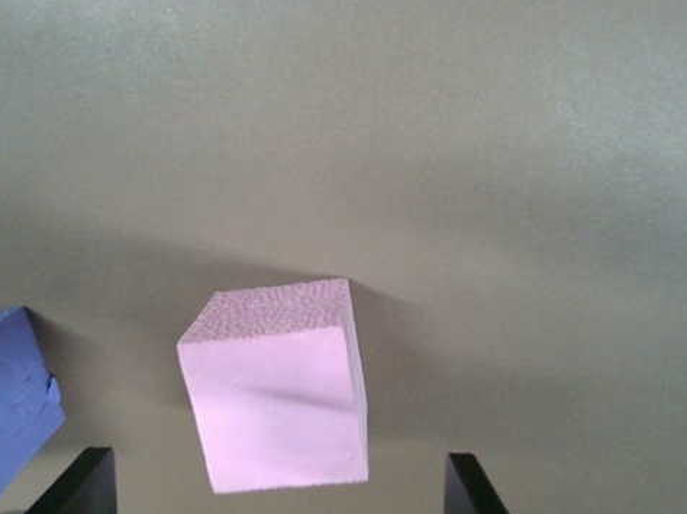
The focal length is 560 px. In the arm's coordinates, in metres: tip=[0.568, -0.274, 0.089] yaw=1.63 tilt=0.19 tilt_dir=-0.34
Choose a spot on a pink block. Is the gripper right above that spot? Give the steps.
Pink block: pixel (271, 365)
Spot straight below the gripper: (294, 415)
Gap right in the image: about -0.007 m
Gap up in the image: about 0.020 m
Image right, in the arm's axes = (cos(yaw), sin(yaw)) = (cos(1.63), sin(1.63)) = (-0.059, 0.998)
Image up, in the arm's axes = (-sin(yaw), cos(yaw)) = (-0.998, -0.059)
Move = gap right * image right + gap up * image up = -0.007 * (-0.059, 0.998) + 0.020 * (-0.998, -0.059) = (-0.020, -0.008) m
New position = tip + move = (0.568, -0.274) + (-0.020, -0.008) = (0.548, -0.282) m
Length of the move = sqrt((-0.020)^2 + (-0.008)^2) = 0.022 m
Lined up (within 0.02 m)? 0.022 >= 0.02, so no
